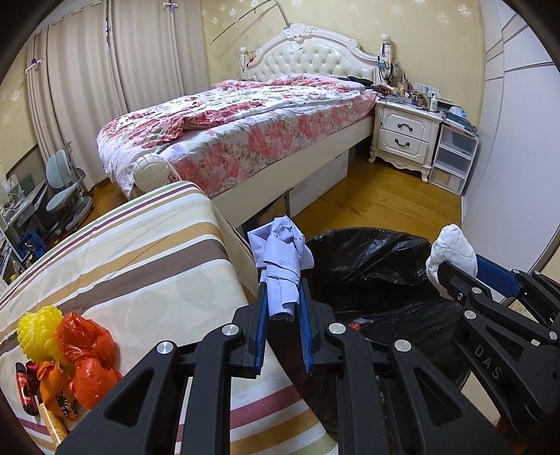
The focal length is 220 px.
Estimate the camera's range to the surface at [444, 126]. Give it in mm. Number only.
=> 1059
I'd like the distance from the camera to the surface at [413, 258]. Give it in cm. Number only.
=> 25.8
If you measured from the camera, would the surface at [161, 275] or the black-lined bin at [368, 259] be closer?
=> surface at [161, 275]
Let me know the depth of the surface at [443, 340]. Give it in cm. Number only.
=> 19.3
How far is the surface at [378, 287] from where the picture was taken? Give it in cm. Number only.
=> 28.2
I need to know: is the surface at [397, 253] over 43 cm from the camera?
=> no
